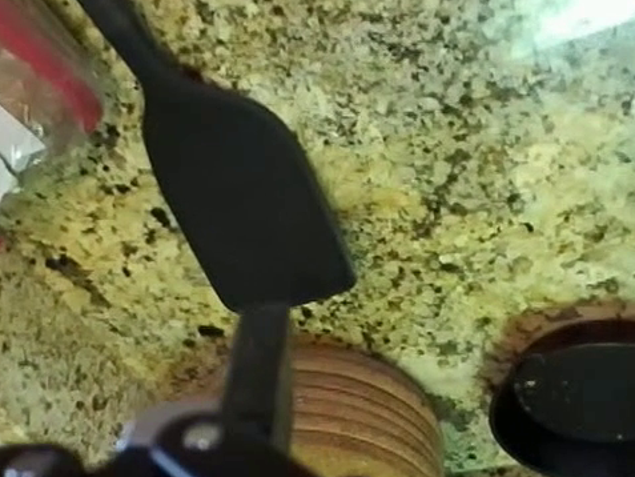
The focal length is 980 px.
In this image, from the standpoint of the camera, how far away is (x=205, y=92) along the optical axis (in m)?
0.530

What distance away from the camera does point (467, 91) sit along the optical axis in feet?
1.668

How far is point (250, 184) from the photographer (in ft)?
1.849

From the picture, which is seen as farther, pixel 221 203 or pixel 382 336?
pixel 382 336

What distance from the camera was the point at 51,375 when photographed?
0.654 metres

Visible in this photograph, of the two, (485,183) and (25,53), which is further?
(485,183)

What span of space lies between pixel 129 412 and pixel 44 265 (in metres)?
0.129

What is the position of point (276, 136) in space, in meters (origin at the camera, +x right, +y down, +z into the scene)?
(-0.022, -0.056, 0.542)

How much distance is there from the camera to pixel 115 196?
603mm

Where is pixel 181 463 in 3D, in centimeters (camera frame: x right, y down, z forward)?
(-1.5, 2.5, 11.1)

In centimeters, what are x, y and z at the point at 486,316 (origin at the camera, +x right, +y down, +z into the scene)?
(11.0, 5.1, 62.4)

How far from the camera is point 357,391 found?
639 mm

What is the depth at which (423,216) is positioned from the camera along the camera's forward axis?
0.574 m

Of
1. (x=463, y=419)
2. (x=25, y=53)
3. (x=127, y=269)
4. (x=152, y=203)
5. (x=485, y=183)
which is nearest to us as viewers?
(x=25, y=53)

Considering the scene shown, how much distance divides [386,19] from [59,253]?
285 millimetres

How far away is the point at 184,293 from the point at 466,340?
0.191 meters

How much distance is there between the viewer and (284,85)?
1.722 ft

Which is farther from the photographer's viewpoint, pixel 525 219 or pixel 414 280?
pixel 414 280

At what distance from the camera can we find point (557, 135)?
0.518 metres

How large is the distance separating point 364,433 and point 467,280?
0.118m

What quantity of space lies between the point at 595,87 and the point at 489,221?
109mm

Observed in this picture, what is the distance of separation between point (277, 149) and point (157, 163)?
0.243ft

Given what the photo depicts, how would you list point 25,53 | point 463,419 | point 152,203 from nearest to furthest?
point 25,53, point 152,203, point 463,419
